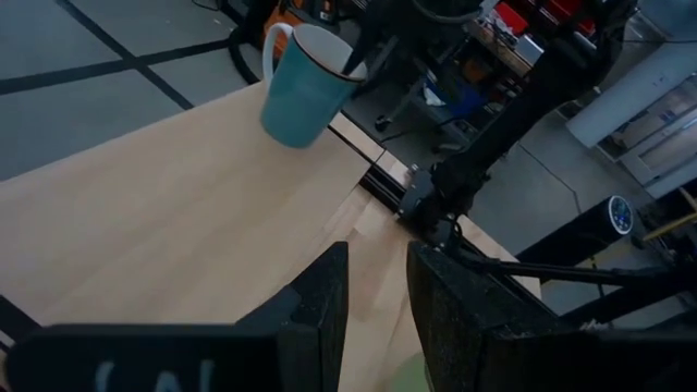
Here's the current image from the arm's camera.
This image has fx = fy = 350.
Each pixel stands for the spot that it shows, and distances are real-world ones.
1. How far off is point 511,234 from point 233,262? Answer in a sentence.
A straight line from point 233,262 to point 511,234 would be 284.0 cm long.
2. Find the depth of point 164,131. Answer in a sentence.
The camera sees point 164,131 at a depth of 34.8 cm.
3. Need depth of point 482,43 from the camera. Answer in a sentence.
The range from the camera to point 482,43 is 225.1 cm.
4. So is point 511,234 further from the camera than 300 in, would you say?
No.
